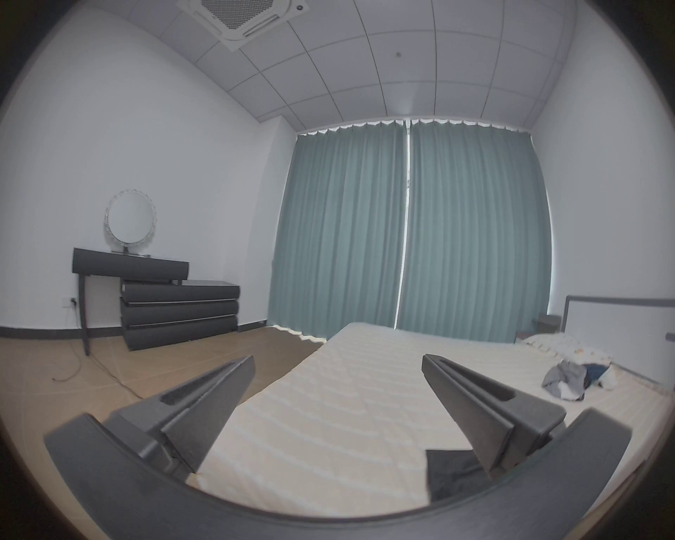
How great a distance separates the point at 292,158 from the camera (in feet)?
7.951

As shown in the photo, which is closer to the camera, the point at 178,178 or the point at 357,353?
the point at 357,353

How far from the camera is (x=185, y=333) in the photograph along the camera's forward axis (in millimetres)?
1326

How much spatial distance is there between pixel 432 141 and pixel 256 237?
241.6 centimetres

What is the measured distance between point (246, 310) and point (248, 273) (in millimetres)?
446

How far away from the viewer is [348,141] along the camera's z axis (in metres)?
2.124

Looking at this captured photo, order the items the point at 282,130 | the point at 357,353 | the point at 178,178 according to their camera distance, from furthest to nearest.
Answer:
1. the point at 282,130
2. the point at 178,178
3. the point at 357,353

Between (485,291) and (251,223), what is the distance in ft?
8.576

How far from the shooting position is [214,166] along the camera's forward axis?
170.0 centimetres

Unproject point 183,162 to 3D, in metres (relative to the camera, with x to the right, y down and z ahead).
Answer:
(-1.574, -1.105, 1.354)

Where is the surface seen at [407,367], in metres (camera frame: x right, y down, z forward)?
(0.335, 0.461, 0.765)

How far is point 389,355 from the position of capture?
90.1 cm

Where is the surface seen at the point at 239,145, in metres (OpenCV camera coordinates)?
(-1.282, -1.655, 1.945)

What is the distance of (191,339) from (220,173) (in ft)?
6.112

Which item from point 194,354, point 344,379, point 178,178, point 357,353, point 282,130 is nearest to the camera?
point 344,379

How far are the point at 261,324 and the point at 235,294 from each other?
23.42 inches

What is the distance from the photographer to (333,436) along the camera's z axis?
34.7cm

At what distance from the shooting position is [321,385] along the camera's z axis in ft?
1.851

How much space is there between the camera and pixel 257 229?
6.753ft

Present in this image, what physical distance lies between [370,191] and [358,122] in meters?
1.116

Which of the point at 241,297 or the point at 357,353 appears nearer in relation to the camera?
the point at 357,353

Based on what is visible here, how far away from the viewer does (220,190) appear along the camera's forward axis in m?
1.855

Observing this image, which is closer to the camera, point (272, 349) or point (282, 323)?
point (272, 349)
